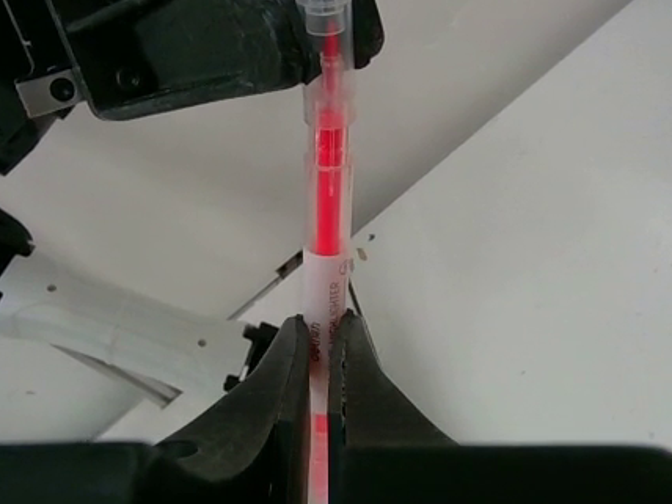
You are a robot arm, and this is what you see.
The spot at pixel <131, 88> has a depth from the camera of 153 millimeters.
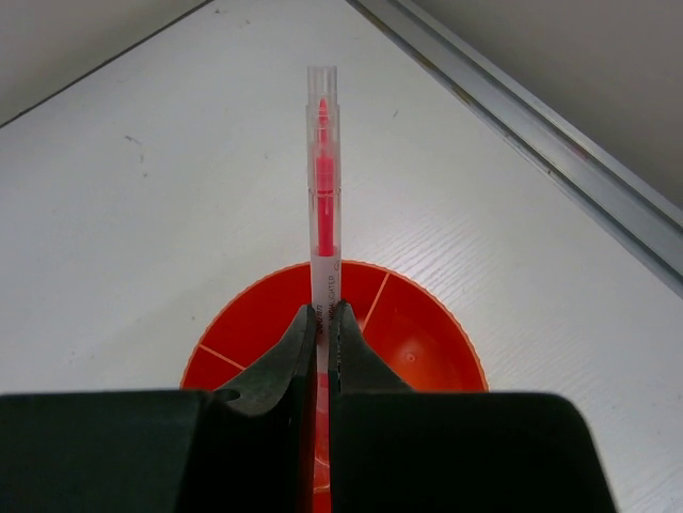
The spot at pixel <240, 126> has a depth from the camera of 391 millimeters.
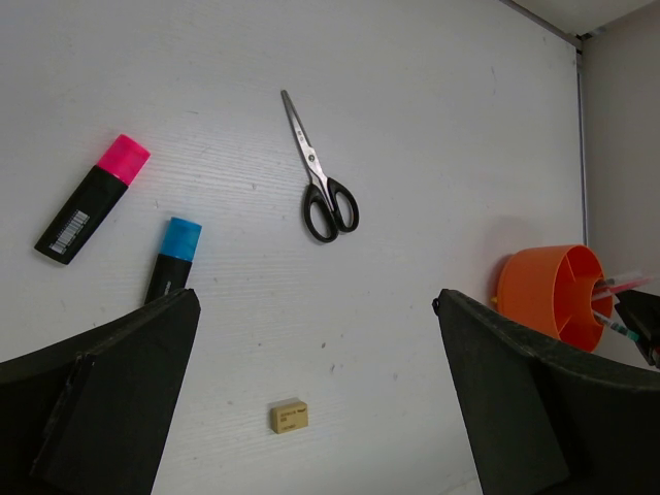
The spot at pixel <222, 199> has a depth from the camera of 360 millimeters.
